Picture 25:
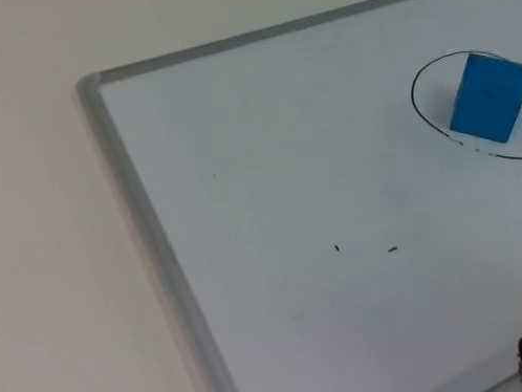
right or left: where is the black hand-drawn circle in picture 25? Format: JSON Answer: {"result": "right"}
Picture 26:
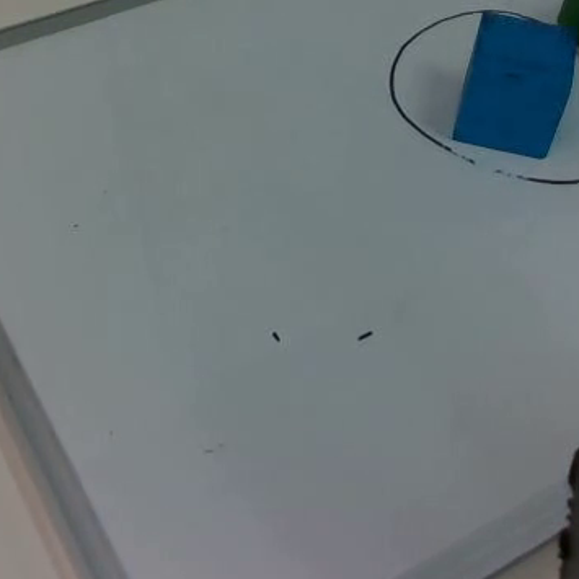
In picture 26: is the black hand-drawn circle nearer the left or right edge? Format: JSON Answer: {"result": "right"}
